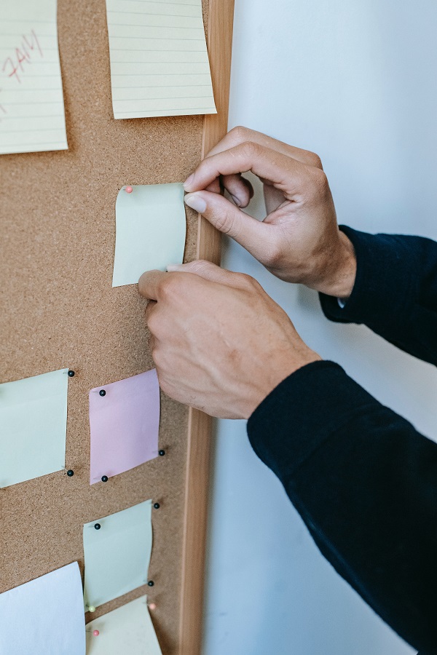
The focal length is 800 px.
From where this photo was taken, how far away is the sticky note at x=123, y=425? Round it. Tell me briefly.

The depth is 64cm.

